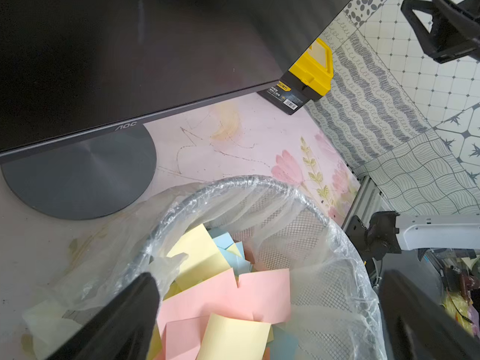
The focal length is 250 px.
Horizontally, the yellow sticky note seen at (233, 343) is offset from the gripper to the left.
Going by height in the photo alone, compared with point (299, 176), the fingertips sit lower.
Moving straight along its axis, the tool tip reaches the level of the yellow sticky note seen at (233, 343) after 6.8 centimetres.
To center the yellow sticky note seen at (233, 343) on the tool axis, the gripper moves 3.4 centimetres to the left and 17.4 centimetres down.
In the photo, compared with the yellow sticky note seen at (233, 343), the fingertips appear higher.
